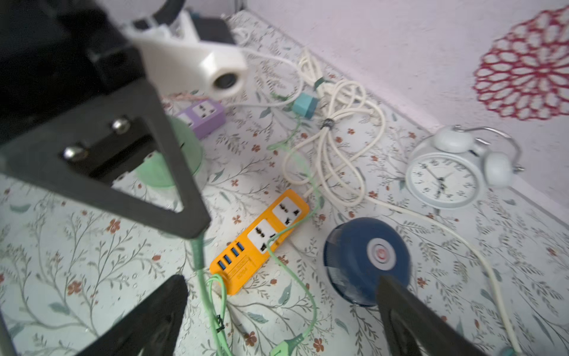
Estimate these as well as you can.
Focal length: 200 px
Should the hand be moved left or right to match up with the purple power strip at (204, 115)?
The purple power strip at (204, 115)? left.
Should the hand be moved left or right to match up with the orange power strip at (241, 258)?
The orange power strip at (241, 258)? left.
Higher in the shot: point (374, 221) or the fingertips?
In the shot, point (374, 221) appears higher than the fingertips.
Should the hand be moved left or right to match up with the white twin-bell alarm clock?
The white twin-bell alarm clock? right.
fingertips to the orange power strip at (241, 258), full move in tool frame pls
It's 0.056 m left, 0.126 m down and 0.129 m forward in the gripper's frame.
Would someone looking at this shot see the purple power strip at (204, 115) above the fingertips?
Yes.
